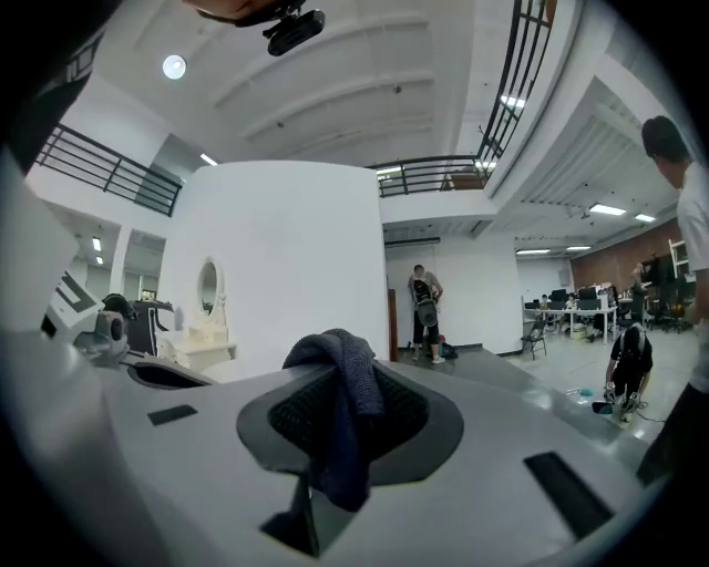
Say the depth of the spot at (x=236, y=203). I need it in feet. The spot at (x=236, y=203) sits about 4.4 feet away.
Who is nearer to the camera, the spot at (x=233, y=340) or the spot at (x=466, y=285)? I'd say the spot at (x=233, y=340).
I'm checking: the spot at (x=433, y=214) further than 4 feet from the camera? Answer yes or no. Yes
Which one is closer to the lens, the spot at (x=209, y=327) or the spot at (x=402, y=310), in this image? The nearer one is the spot at (x=209, y=327).
how far apart the spot at (x=389, y=402) and the spot at (x=402, y=310)
I need it in feet. roughly 12.4 feet
In three-dimensional space, how far apart are the spot at (x=433, y=214) and the spot at (x=236, y=203) (feet)? Close to 8.9 feet.
Let me check the distance from the spot at (x=233, y=340) to the spot at (x=466, y=285). I need it in feet. It comes to 13.7 feet.
